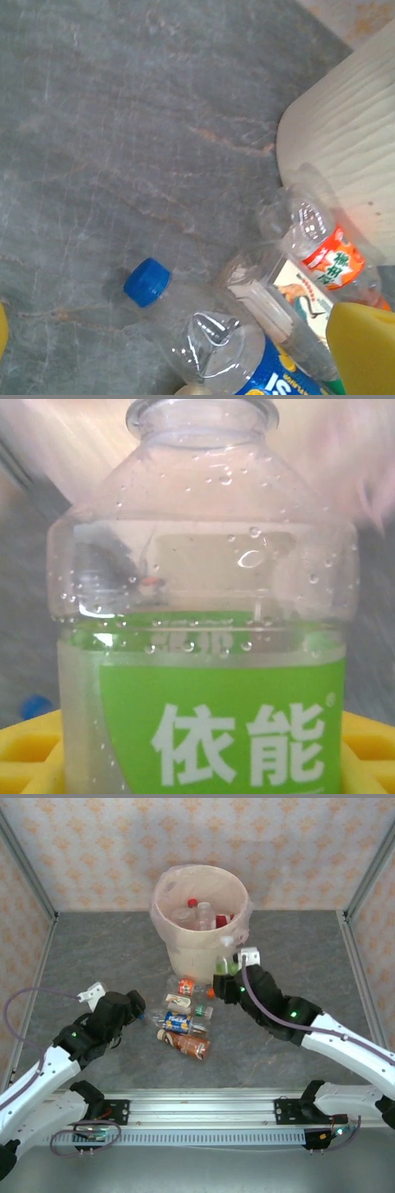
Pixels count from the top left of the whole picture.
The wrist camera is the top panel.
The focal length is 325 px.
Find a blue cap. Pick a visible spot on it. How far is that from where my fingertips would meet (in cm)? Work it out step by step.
Where the fingertips would meet: pixel (166, 317), depth ≈ 9.4 cm
Blue cap: pixel (147, 283), depth ≈ 20.6 cm
Forward = object depth - fingertip depth = 20.6 - 9.4 = 11.2 cm
Right of the fingertips ≈ -1.0 cm
Down from the fingertips ≈ 1.9 cm
Total distance = √(forward² + right² + down²) = √(11.2² + (-1.0)² + 1.9²) = 11.4 cm
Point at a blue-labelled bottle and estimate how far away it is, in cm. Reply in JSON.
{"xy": [232, 354], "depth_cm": 20.4}
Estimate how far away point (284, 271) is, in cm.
23.8
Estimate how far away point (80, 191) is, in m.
0.25
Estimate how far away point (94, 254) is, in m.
0.24
